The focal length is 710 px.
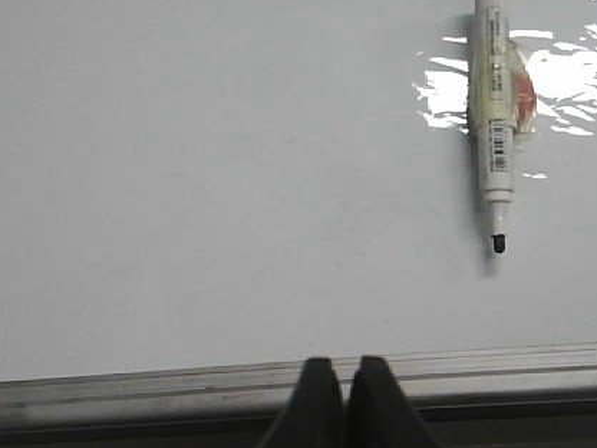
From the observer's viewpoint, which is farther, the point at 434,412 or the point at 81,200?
the point at 81,200

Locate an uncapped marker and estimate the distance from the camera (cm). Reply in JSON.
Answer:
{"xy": [492, 92], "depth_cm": 30.4}

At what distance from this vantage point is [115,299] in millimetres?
326

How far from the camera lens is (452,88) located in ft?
1.093

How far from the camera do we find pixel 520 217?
1.017 ft

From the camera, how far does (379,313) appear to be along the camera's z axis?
307 millimetres

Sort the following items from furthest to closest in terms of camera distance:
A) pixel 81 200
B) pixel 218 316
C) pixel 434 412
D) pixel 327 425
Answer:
pixel 81 200 → pixel 218 316 → pixel 434 412 → pixel 327 425

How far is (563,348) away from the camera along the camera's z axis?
0.959 feet

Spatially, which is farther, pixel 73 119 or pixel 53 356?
pixel 73 119

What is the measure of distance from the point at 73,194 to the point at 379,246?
0.484ft

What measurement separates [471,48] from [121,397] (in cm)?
22.7

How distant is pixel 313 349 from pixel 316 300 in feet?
0.069

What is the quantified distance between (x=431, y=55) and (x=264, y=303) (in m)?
0.144

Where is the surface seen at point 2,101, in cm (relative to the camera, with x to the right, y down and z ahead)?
(-14.8, -6.2, 36.6)

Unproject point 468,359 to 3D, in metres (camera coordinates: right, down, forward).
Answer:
(0.071, 0.057, 0.294)

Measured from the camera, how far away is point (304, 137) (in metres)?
0.336

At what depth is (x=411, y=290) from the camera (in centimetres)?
30.8

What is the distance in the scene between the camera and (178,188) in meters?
0.338
